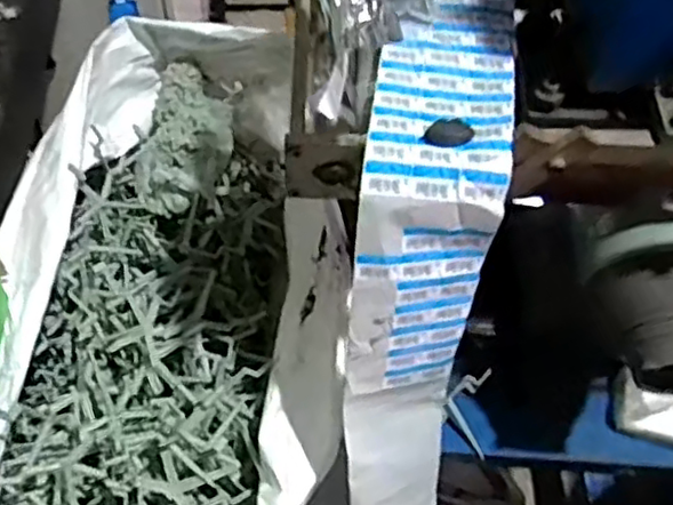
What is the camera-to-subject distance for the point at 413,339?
2.209 ft

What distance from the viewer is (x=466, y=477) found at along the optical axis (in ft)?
5.11

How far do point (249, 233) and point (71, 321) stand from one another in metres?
0.26

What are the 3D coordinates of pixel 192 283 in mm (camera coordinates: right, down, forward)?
(-180, 39, 905)

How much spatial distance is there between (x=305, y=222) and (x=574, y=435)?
0.44m

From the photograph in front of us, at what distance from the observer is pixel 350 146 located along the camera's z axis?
1.953 feet

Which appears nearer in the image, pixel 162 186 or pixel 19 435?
pixel 19 435

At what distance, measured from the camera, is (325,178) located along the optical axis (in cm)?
62.3

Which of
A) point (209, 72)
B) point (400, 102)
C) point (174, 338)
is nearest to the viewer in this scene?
point (400, 102)

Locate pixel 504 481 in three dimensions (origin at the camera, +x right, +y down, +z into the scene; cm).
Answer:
(34.0, 47.0, 155.2)

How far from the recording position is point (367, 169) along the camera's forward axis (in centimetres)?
58.0

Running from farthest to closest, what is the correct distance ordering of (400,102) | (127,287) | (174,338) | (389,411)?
(127,287), (174,338), (389,411), (400,102)

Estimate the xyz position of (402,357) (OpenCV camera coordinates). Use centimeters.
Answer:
(6.0, 9.6, 68.6)

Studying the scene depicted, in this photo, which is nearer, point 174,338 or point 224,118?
point 174,338

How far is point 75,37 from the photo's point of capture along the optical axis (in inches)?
55.62

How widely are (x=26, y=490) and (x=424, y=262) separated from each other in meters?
0.53

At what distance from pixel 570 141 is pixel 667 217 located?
0.24m

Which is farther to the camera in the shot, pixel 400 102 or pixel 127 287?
pixel 127 287

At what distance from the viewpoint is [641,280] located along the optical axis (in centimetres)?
74.2

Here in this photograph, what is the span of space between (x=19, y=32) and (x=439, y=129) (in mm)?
923

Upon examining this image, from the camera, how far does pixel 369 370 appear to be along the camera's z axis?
683mm

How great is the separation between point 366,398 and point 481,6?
37.1 centimetres

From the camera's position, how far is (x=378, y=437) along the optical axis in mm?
730
